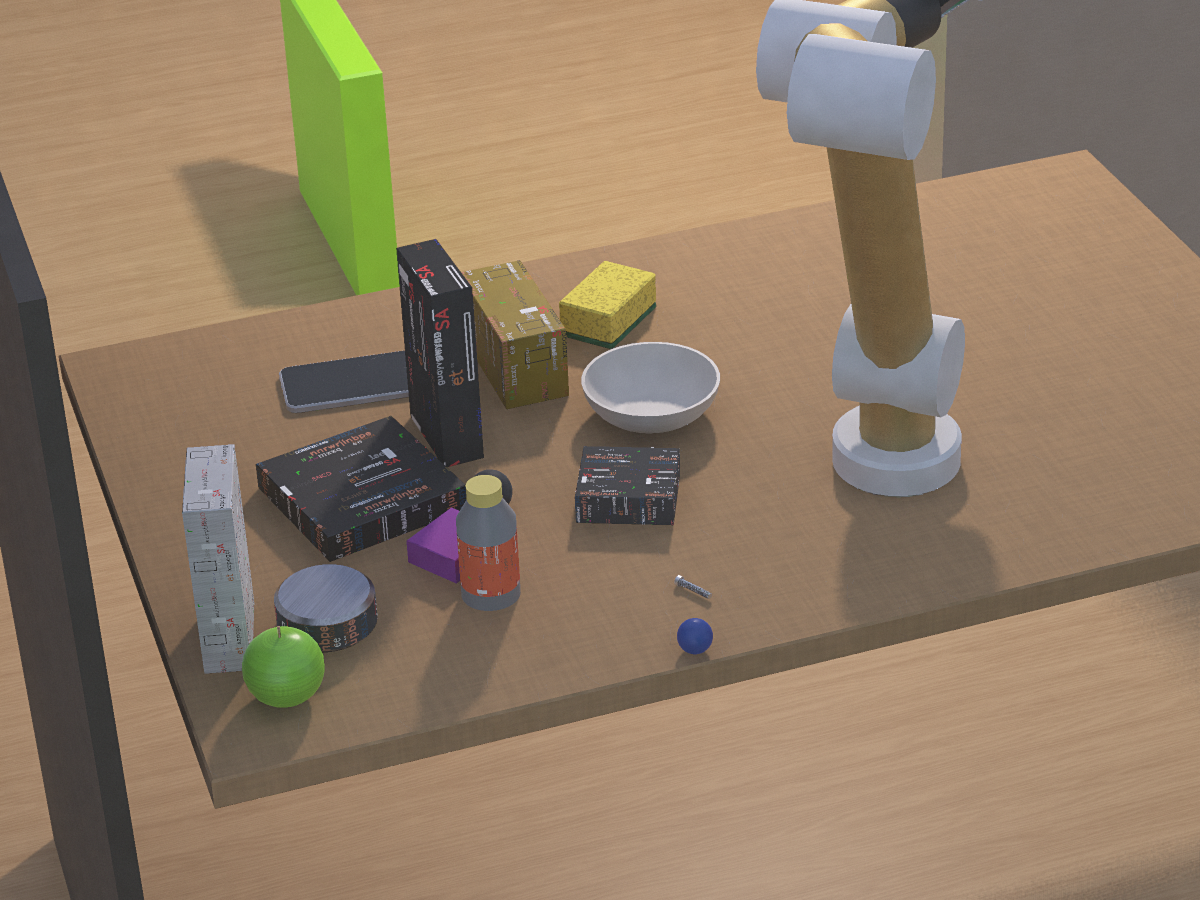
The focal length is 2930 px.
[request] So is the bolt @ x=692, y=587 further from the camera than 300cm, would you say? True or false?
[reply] False
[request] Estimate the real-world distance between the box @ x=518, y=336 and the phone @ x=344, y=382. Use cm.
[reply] About 19cm
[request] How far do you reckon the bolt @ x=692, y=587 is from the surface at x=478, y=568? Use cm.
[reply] About 18cm
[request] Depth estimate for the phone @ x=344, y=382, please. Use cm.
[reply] About 278cm
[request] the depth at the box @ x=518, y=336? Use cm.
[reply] About 271cm
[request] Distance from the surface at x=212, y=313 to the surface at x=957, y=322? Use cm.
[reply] About 176cm
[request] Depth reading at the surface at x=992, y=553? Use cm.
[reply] About 253cm
